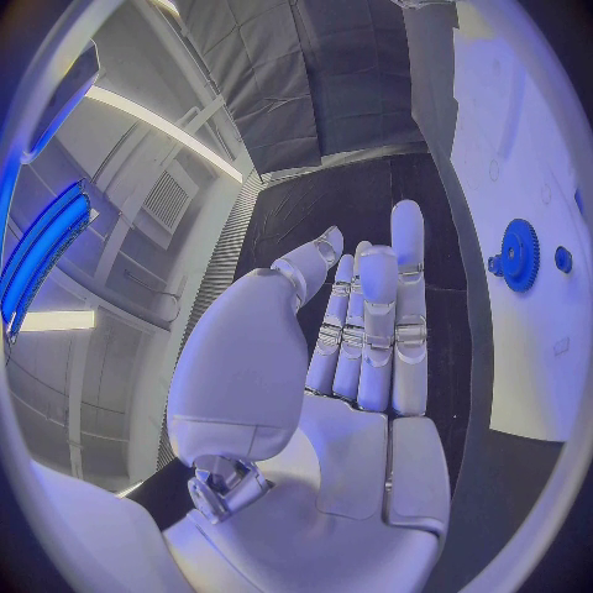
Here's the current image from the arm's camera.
Seen from the camera, the point at (277, 195) lies at a depth of 1.31 m.
Seen from the camera, the point at (150, 271) lies at a depth of 1.35 m.
Seen from the camera, the point at (337, 116) lies at a depth of 0.94 m.
Seen from the camera, the point at (298, 209) lies at a depth of 1.13 m.
Seen from the camera, the point at (168, 278) lies at a depth of 1.55 m.
Seen from the camera, the point at (293, 158) lies at a depth of 1.21 m.
